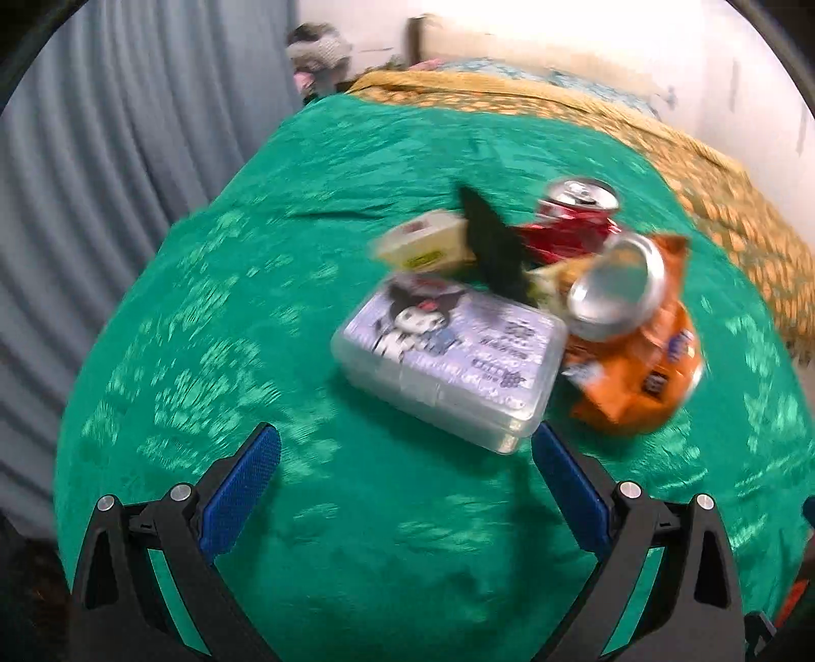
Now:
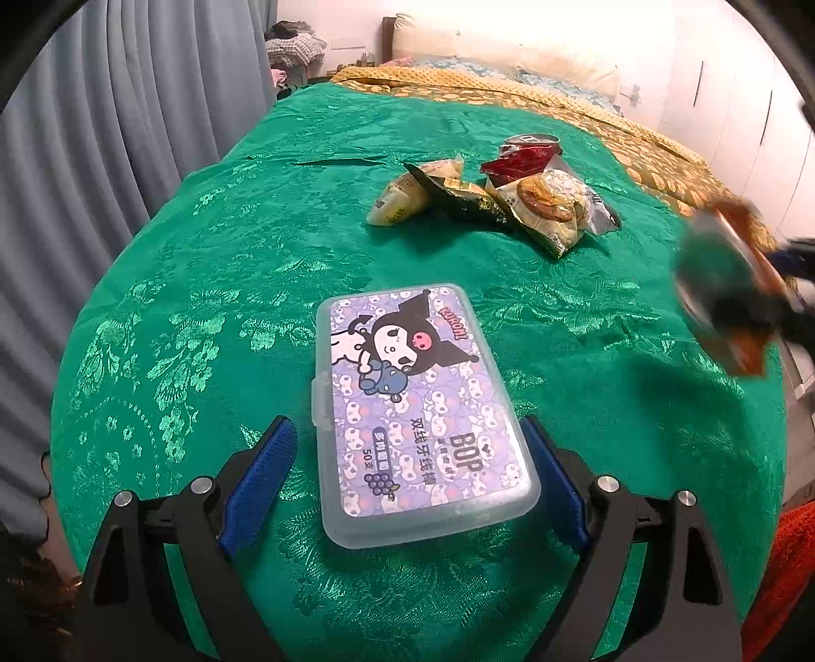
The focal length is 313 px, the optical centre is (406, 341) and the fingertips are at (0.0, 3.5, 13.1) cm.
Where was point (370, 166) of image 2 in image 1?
[369, 222]
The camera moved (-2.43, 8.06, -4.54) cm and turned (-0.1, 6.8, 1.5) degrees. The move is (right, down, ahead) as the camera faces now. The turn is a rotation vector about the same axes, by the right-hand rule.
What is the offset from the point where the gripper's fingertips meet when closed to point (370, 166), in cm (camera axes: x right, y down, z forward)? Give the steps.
Same point in image 1: (369, 222)
Lens distortion: too large to triangulate
Estimated depth ~ 27.5 cm
Right of the camera ~ -3.6 cm
Down from the camera ~ -17.4 cm
Offset = (right, down, depth) - fingertips = (-3.6, -17.4, 27.5) - (0.0, 3.5, 13.1) = (-3.6, -20.9, 14.4) cm
Between the fingers? no
